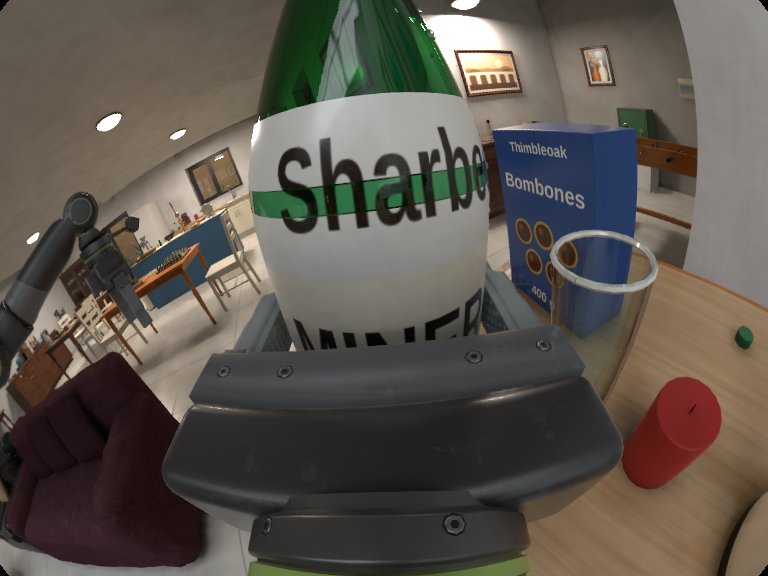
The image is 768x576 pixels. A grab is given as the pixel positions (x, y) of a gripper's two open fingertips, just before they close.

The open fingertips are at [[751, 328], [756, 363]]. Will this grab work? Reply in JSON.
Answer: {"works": false, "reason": "slips"}

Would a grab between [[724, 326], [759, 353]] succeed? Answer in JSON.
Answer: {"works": true}

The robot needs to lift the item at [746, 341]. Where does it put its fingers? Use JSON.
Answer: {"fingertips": [[730, 330], [754, 350]]}

